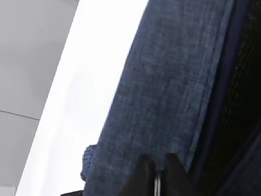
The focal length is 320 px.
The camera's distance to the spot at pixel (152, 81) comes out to 0.15 m.
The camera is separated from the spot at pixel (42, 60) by 1.01 m.
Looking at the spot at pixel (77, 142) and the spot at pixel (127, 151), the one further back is the spot at pixel (77, 142).
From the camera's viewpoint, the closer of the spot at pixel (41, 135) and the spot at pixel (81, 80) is the spot at pixel (81, 80).
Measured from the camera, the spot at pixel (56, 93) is 0.75 m away.
